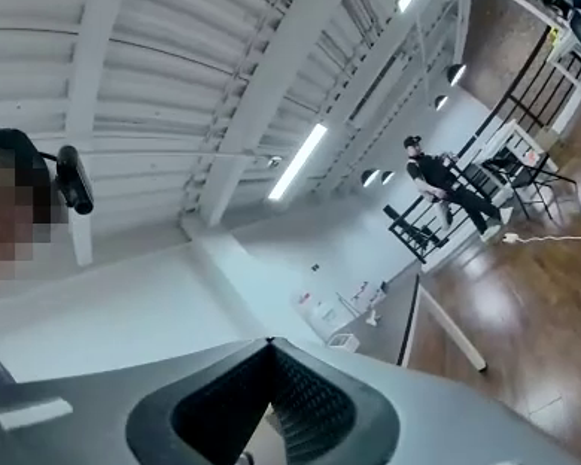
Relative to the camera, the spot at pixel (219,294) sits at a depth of 2.57 meters.
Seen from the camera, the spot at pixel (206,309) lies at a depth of 2.33 meters.
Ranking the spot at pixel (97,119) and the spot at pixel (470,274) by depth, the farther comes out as the spot at pixel (470,274).
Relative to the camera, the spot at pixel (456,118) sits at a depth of 4.74 meters.
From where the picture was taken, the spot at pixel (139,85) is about 1.27 meters away.
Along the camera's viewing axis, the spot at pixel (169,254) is 2.49 meters out.
